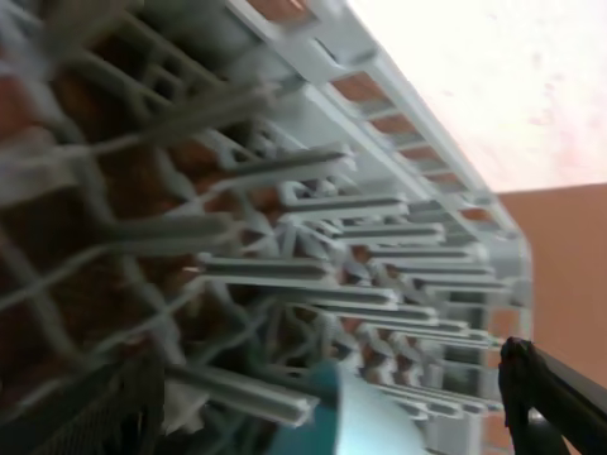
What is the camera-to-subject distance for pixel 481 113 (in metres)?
0.436

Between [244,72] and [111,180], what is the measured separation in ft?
0.279

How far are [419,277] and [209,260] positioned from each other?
0.240 metres

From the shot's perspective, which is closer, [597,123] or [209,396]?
[209,396]

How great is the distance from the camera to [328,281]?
16.9 cm

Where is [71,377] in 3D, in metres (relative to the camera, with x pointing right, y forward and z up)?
(-0.092, 0.166, -0.059)

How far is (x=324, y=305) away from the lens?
0.900 feet

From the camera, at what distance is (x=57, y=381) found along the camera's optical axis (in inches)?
6.40

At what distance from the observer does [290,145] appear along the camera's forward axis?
0.265 meters

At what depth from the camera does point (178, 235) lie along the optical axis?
145 mm

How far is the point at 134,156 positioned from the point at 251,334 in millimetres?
112

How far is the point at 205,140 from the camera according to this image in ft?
0.725

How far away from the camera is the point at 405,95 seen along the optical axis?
0.219m

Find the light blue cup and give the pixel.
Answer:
(368, 418)

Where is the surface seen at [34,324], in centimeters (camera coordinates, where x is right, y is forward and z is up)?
(-10.2, 16.0, -3.7)

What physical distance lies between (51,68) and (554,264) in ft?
1.895

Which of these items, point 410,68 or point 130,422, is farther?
point 410,68

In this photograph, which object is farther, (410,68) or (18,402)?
(410,68)
